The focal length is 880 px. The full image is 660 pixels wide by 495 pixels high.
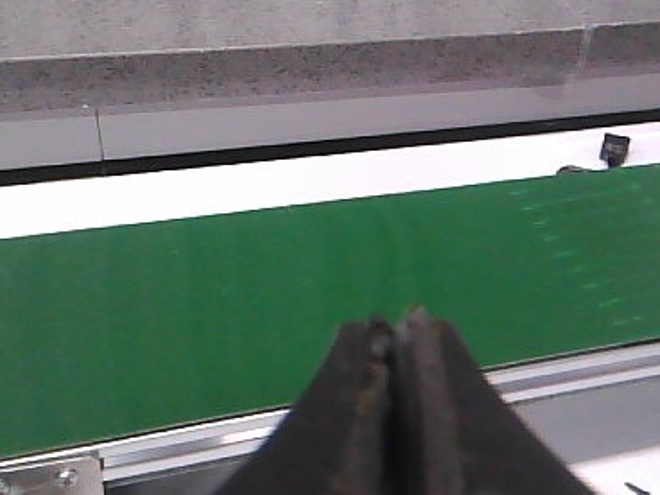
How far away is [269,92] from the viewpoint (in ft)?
2.10

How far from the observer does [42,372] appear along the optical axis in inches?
15.24

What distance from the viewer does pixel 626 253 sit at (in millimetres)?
459

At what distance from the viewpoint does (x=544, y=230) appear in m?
0.48

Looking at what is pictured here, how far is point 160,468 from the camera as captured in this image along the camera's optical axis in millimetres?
370

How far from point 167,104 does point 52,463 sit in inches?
13.13

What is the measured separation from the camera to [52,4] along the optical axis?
67.0 cm

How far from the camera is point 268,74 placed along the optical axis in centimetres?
63.0

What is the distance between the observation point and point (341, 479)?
0.08 m

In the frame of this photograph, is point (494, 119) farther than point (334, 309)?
Yes

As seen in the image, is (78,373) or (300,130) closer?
(78,373)

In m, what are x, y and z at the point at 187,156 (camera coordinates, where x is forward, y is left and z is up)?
(0.670, 0.107, 0.069)

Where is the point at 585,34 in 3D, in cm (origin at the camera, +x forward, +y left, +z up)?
(67.1, -20.1, 16.7)

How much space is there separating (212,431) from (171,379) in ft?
0.11

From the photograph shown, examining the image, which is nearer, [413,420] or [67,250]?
[413,420]

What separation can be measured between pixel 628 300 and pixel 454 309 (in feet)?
0.28

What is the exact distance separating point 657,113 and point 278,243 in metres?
0.44
